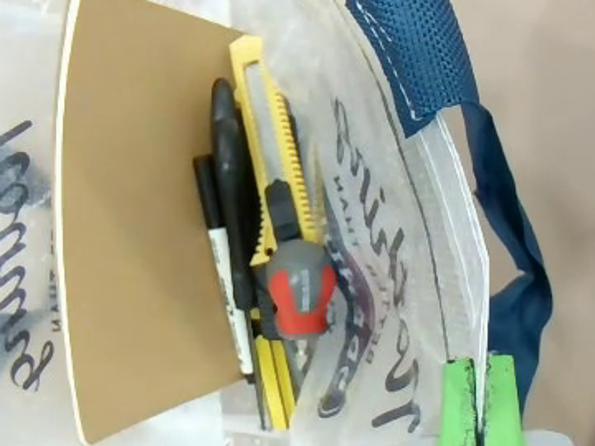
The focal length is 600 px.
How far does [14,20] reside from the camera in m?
0.240

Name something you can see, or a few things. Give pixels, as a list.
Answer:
- yellow cutter (258, 118)
- brown card (133, 215)

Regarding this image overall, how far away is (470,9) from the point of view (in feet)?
1.188

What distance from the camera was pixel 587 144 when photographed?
354 mm

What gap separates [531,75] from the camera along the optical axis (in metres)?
0.358

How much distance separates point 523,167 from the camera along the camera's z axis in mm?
359

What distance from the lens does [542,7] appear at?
0.356 meters

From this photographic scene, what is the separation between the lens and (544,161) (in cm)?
35.7

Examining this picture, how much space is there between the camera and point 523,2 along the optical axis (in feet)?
1.172
